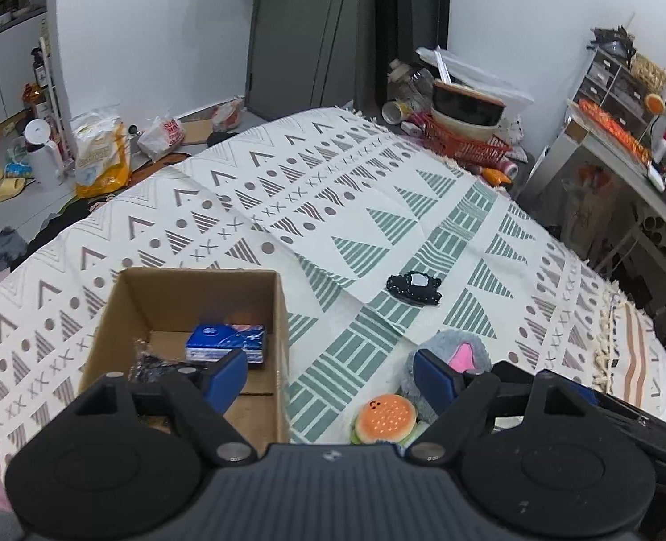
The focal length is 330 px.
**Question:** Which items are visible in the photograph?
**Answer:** A cardboard box with a blue package inside, a burger-shaped toy, a grey plush item, a small black item, a patterned cloth and a red basket are among the items visible.

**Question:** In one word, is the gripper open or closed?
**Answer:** Open

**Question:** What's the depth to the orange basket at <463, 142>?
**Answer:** ~61.1 cm

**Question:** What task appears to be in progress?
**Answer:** The task appears to be placing small items from the cloth-covered surface into a cardboard box.

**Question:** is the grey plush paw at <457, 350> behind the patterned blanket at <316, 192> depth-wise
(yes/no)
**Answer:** no

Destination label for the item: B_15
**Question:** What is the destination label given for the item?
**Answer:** The label is B_15.

